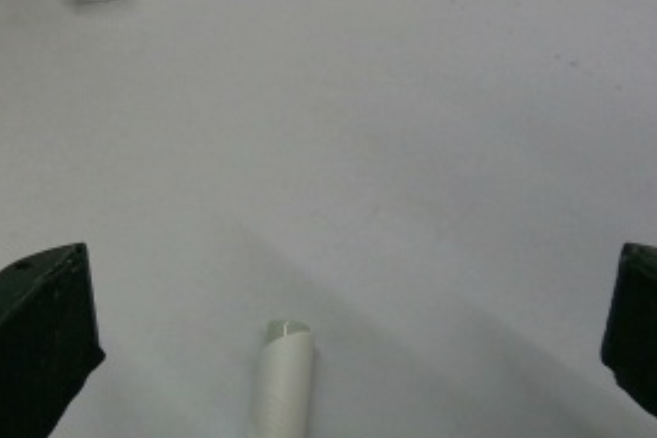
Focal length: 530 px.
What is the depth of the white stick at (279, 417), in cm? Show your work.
Actual size ≈ 1.3 cm
Edges: (250, 414), (307, 421)
Apparent size = √((307 − 250)² + (421 − 414)²) = 57 px
Distance from the camera = focal length × actual size ÷ apparent size = 530 × 1.3 ÷ 57 = 12.1 cm
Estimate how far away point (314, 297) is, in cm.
13.4
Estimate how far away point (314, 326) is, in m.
0.131
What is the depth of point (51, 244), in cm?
15.2
